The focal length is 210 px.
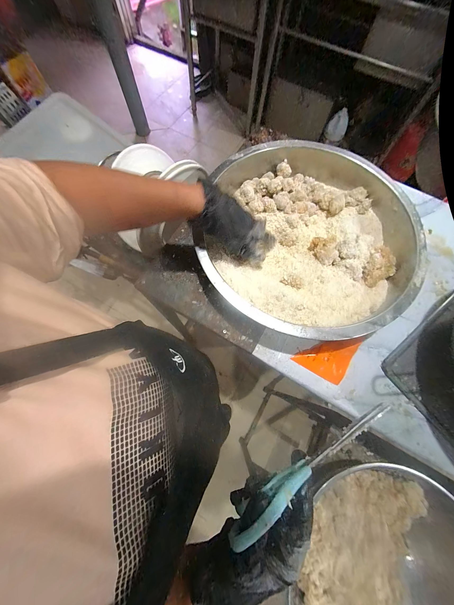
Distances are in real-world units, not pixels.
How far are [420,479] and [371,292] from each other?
0.317 metres

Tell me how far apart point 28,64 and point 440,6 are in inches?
108.07

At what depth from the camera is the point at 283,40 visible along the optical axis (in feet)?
4.570

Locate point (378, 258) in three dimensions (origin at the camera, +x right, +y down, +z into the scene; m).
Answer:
(0.251, -0.073, 0.346)

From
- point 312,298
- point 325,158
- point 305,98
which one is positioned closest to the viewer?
point 312,298

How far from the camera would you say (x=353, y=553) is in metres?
0.325

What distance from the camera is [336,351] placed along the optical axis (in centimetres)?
34.1

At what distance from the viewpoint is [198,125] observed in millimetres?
1958

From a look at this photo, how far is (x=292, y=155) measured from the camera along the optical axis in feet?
1.385

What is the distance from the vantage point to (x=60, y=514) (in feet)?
0.414

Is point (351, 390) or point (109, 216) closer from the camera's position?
point (109, 216)

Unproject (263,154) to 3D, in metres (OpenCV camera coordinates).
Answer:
(0.071, -0.288, 0.408)

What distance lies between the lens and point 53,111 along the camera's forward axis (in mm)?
597

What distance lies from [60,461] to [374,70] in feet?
6.933

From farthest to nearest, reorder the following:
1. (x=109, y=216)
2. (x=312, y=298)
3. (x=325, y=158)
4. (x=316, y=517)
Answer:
(x=325, y=158), (x=316, y=517), (x=312, y=298), (x=109, y=216)

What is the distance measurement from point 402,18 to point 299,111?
634 millimetres

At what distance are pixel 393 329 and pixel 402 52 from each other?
200.0cm

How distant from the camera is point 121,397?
16.8 cm

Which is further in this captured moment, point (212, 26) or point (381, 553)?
point (212, 26)

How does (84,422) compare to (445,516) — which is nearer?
(84,422)

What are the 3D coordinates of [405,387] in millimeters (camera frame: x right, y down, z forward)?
(285, 137, 335)

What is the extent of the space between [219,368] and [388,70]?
2005mm

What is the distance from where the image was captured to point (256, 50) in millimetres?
1470
